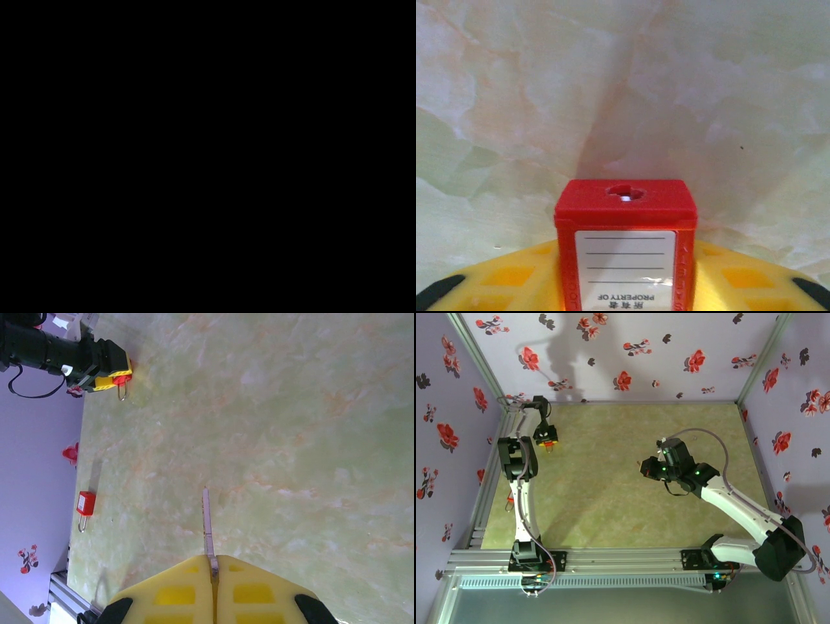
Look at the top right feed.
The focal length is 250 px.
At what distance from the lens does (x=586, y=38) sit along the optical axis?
71 millimetres

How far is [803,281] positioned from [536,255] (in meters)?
0.07

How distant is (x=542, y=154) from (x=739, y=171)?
0.210 feet

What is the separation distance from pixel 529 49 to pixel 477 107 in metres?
0.02

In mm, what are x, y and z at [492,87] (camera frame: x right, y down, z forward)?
(-40, -20, 76)

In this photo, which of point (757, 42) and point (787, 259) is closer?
point (757, 42)

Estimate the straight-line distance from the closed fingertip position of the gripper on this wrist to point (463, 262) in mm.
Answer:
63

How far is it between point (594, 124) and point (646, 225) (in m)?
0.03

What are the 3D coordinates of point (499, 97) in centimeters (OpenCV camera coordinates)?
(-3.8, -1.8, 7.7)

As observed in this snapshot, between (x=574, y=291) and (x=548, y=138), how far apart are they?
0.05m

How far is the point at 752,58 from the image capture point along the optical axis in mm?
72

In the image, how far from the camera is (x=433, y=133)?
81mm

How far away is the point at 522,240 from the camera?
0.09 m

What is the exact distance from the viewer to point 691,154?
0.265 feet

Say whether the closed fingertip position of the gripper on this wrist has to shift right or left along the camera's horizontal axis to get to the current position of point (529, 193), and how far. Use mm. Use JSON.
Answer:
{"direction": "left", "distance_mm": 33}

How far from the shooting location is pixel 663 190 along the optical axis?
0.246ft

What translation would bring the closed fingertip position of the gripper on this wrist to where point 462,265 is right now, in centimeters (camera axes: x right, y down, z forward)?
(-6.3, 1.3, 0.2)

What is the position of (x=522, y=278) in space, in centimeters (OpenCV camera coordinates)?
(-2.8, 3.5, 7.1)

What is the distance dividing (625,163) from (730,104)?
0.120ft

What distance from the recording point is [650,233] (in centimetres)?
6.6

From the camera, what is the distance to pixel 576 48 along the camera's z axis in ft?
0.24

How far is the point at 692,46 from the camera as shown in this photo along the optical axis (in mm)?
71

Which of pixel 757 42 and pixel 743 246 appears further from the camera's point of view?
pixel 743 246
